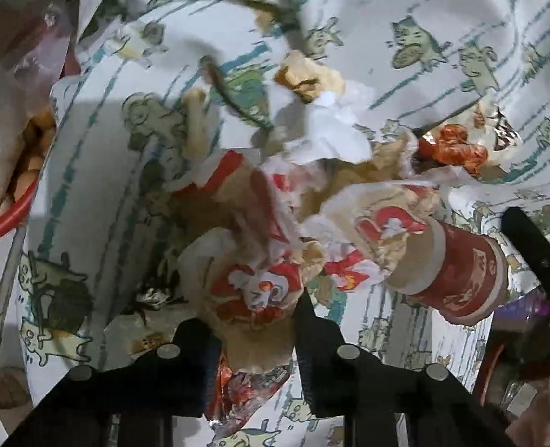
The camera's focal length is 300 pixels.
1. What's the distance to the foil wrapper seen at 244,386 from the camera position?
It's 16.1 centimeters away.
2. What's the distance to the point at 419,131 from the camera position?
It's 23.2 centimeters away.
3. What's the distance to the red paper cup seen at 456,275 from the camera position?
It's 18.4 centimeters away.
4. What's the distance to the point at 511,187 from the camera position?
It's 23.8 centimeters away.
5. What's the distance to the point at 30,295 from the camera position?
It's 10.6 centimeters away.
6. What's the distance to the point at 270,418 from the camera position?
It's 17.4 centimeters away.
